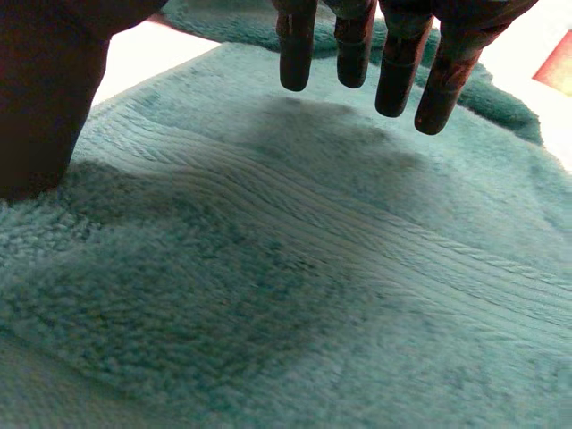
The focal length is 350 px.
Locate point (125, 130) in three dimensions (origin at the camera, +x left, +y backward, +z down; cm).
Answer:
(6.0, -13.4, -3.1)

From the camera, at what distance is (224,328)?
0.086 metres

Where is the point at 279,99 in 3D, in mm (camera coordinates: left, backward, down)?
(2, -174, -55)

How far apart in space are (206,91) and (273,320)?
117 mm

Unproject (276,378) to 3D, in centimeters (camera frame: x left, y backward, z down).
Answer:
(0.1, -8.1, 3.8)

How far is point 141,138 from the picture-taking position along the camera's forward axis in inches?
5.19

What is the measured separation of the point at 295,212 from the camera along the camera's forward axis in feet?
0.394

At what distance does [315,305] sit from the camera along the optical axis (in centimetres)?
9.7

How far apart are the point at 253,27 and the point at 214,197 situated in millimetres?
168

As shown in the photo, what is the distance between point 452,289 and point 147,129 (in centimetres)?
12.4

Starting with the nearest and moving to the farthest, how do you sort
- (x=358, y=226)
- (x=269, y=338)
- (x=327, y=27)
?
(x=269, y=338), (x=358, y=226), (x=327, y=27)

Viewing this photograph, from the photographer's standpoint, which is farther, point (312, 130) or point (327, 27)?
point (327, 27)

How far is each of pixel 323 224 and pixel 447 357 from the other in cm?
5.3

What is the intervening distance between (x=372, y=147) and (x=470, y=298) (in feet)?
0.253

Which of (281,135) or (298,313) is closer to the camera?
(298,313)

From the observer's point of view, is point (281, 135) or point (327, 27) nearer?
point (281, 135)

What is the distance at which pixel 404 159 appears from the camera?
15.9 centimetres

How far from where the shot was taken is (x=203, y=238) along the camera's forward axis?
0.106m

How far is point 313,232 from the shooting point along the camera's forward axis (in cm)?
11.6

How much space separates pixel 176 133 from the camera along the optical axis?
136 millimetres

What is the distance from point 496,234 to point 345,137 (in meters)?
0.074

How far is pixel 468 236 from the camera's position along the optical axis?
0.431 ft

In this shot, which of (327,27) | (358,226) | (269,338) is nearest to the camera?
(269,338)
